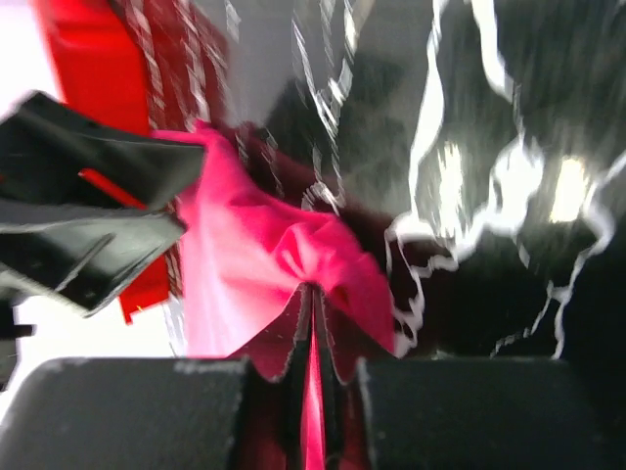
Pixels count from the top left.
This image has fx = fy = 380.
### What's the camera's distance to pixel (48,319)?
30.6 inches or so.

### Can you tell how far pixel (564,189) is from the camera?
2.9 inches or so.

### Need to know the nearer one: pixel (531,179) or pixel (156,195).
Pixel (531,179), by the look of it.

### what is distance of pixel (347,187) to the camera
Pixel (347,187) sits about 5.4 inches away.

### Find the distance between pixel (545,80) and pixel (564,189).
About 0.8 inches, straight-line.

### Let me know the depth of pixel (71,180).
Maybe 9.3 inches.

